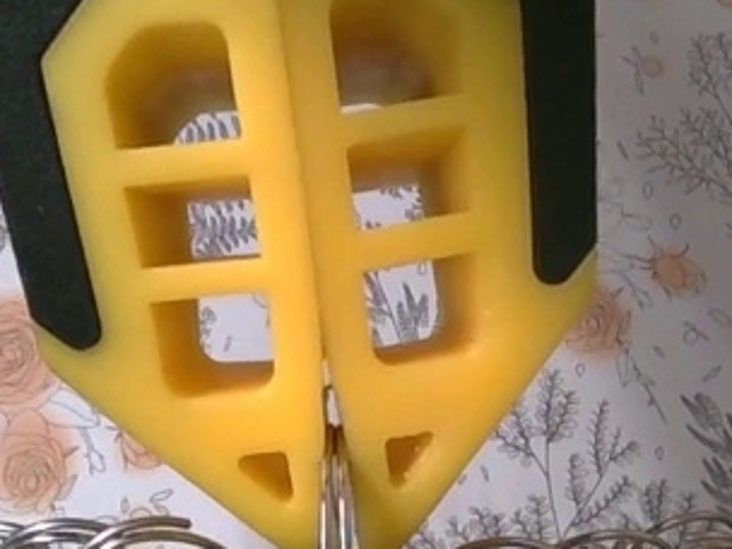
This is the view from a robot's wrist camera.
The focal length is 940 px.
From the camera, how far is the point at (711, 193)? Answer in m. It's about 0.365 m away.
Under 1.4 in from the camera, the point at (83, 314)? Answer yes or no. no
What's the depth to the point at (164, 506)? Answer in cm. Roughly 30.6 cm from the viewpoint.
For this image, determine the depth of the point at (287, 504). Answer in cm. About 9.1 cm from the camera.
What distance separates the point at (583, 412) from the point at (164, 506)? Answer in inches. Just about 5.7 in.
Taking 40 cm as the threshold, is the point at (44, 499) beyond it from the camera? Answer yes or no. no
